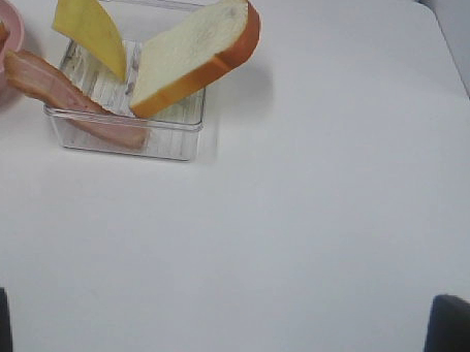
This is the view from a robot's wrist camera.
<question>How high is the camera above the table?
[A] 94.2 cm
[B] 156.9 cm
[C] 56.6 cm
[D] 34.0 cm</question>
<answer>[D]</answer>
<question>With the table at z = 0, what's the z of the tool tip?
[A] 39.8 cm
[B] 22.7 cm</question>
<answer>[B]</answer>
